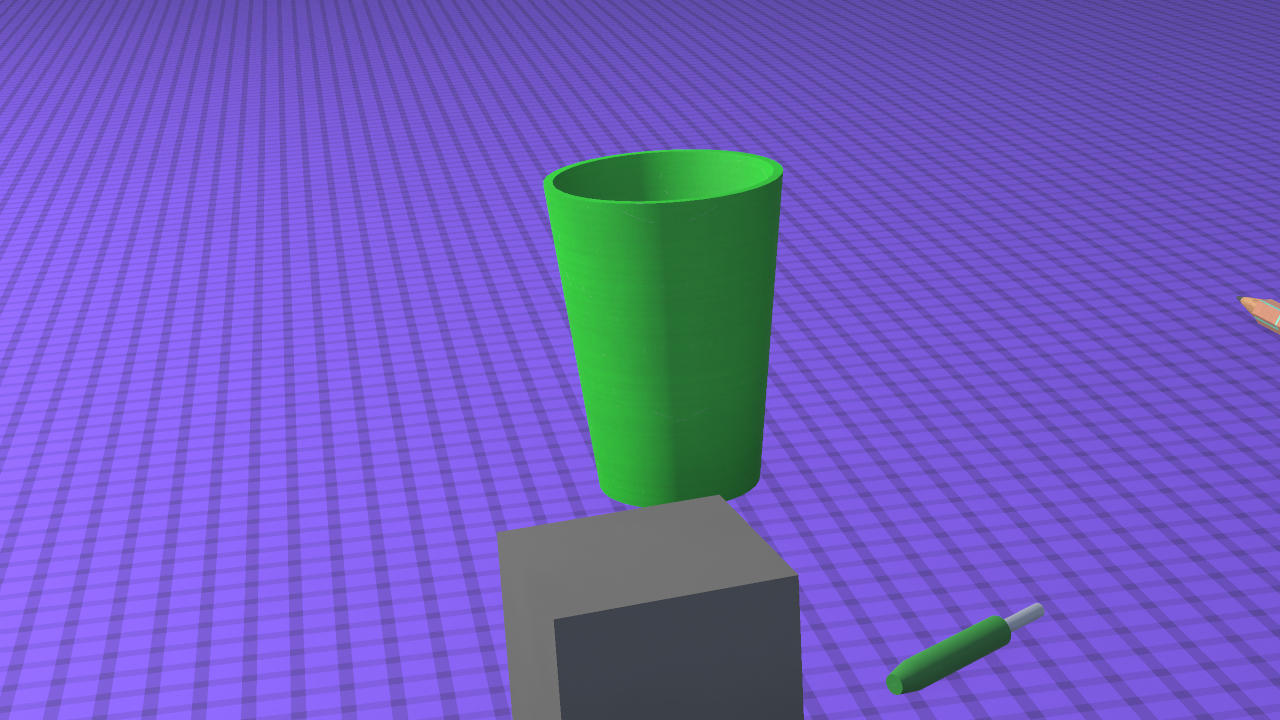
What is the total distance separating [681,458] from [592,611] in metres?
0.196

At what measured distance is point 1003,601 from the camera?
1.892ft

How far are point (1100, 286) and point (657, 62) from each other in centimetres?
65.8

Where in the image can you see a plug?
(958, 651)

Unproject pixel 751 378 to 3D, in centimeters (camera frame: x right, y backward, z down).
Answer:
(3.5, -65.1, 0.6)

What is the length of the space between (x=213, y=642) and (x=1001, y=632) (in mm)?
220

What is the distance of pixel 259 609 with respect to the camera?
1.972 feet

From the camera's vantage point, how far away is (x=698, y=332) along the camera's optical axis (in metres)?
0.633

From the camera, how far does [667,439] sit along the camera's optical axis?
0.647 m

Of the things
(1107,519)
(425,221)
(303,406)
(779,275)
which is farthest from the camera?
(425,221)

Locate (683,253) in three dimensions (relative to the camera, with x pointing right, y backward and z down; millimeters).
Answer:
(13, -621, -32)

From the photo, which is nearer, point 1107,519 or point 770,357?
point 1107,519

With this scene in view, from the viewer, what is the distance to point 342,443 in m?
0.735

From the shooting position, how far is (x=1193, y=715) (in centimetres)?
50.7

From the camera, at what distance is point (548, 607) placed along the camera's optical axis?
0.460 m

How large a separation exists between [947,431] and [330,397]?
0.778 feet

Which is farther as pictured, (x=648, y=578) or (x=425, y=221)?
(x=425, y=221)

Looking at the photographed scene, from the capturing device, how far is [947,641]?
535 mm
